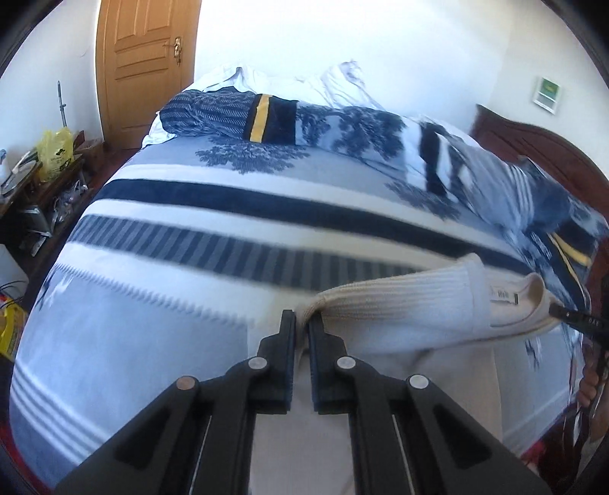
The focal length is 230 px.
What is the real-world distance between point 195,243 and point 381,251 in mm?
368

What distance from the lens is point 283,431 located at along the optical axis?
22.7 centimetres

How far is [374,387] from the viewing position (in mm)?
65

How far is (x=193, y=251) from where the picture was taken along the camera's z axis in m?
0.39

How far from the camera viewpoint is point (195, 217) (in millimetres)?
447

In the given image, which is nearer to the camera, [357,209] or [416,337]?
[416,337]

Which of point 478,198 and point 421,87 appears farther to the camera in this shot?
point 421,87

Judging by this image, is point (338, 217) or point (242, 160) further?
point (242, 160)

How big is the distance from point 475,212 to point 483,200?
81mm

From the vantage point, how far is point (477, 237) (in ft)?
2.02

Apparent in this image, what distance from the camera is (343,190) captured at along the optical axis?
601 millimetres

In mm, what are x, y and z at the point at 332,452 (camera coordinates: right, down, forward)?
(38, 243, 210)

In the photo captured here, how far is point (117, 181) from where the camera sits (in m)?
0.50

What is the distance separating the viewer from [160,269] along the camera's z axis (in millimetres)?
349

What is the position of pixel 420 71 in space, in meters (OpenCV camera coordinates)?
(0.860, -1.328, 1.130)

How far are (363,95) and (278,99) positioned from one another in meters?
0.38

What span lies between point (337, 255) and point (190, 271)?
10.57 inches

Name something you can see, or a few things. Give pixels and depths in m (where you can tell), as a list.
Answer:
- cluttered low shelf [47, 186]
- rumpled patterned quilt [323, 125]: 0.702 m
- dark wooden headboard [532, 141]
- bed [151, 304]: 0.304 m
- wooden door [141, 65]
- yellow bag [55, 151]
